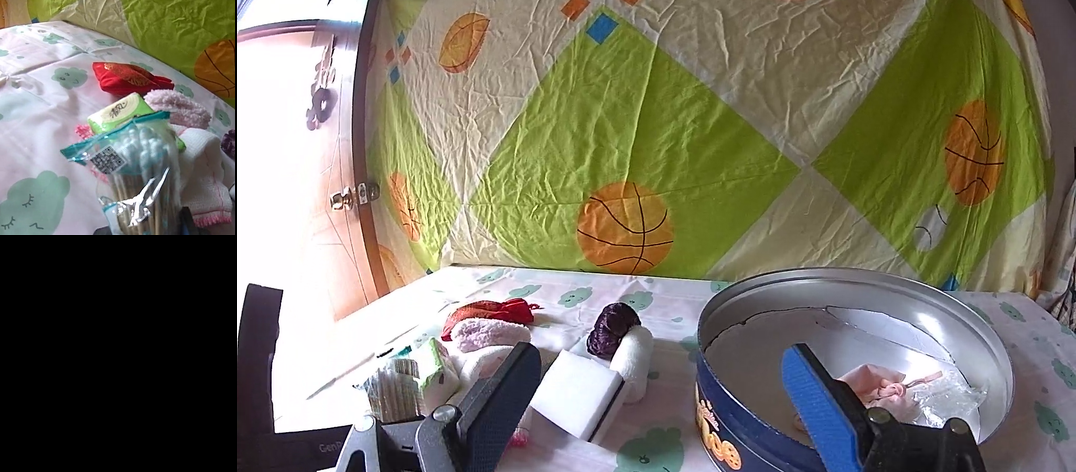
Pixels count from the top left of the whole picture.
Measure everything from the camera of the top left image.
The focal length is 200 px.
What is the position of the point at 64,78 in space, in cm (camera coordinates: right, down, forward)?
(-6.9, -5.2, 25.1)

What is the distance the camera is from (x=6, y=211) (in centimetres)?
10.5

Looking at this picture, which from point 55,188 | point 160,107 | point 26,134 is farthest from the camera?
point 160,107

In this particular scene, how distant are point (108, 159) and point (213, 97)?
0.39 m

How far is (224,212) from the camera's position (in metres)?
0.14

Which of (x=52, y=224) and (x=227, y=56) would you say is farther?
(x=227, y=56)

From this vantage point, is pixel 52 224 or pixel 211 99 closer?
pixel 52 224

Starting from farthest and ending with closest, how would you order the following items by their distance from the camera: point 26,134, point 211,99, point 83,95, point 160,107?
1. point 211,99
2. point 83,95
3. point 160,107
4. point 26,134

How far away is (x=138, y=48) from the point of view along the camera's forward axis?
1.476ft

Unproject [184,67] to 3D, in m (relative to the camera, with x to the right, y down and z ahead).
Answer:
(0.142, -0.116, 0.416)

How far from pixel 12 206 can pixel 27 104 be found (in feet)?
0.36

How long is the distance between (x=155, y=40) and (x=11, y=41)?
0.957 ft

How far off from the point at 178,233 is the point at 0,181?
12.3 centimetres

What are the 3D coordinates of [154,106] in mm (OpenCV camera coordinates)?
(35, -11, 187)

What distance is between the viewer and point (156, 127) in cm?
10.4

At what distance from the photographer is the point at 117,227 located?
0.261ft

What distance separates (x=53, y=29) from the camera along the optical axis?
1.370 ft

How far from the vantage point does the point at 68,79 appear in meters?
0.25

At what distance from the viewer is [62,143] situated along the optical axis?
0.17m

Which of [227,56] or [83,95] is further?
[227,56]

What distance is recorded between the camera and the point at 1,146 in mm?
143

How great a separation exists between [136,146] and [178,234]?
0.05m

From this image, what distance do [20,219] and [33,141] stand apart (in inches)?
2.71
